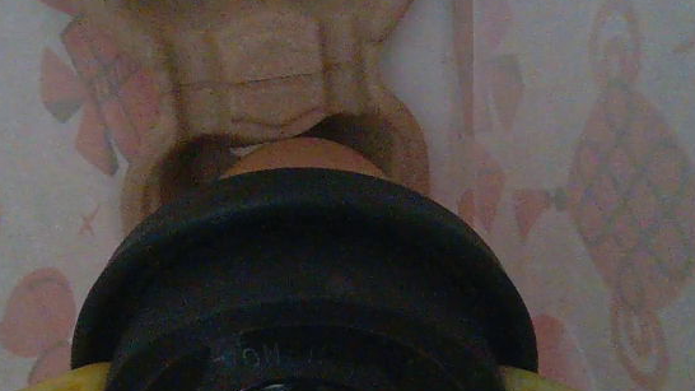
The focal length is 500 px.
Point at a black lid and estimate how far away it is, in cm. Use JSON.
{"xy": [306, 329], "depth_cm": 7.0}
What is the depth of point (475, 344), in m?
0.07
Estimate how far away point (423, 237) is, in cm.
8.0
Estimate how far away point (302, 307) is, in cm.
6.7
